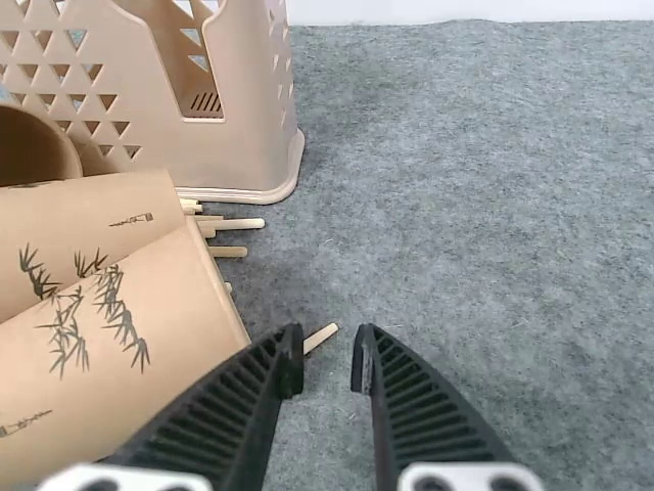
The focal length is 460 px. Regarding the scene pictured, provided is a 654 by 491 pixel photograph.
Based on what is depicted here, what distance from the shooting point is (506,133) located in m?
0.30

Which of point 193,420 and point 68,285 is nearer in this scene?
point 193,420

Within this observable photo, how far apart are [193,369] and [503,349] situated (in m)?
0.13

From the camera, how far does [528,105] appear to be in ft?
1.05

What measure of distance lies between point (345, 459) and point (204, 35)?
0.588 feet

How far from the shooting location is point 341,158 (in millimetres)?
295

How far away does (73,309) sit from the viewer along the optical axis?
146 millimetres

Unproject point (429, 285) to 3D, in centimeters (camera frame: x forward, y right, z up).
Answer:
(22.9, 4.6, -2.0)

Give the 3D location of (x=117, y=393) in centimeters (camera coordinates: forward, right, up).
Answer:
(13.6, -6.5, -4.3)

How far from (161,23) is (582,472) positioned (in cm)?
31.8

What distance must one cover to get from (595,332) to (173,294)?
18.1 cm

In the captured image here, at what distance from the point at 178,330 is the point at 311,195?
0.14 meters

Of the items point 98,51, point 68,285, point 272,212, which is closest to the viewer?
point 68,285

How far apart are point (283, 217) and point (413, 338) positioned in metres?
0.10

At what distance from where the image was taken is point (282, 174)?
26.9cm

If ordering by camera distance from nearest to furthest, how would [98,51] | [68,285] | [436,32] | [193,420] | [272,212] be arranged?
[193,420] < [68,285] < [98,51] < [272,212] < [436,32]

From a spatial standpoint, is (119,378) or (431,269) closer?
(119,378)

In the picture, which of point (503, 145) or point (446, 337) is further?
point (503, 145)

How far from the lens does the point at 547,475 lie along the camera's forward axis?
172 mm

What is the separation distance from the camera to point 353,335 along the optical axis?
21.3 centimetres

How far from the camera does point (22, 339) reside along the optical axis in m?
0.14

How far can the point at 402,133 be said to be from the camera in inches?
12.12

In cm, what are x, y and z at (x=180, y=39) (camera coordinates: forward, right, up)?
(30.3, -10.3, 13.5)
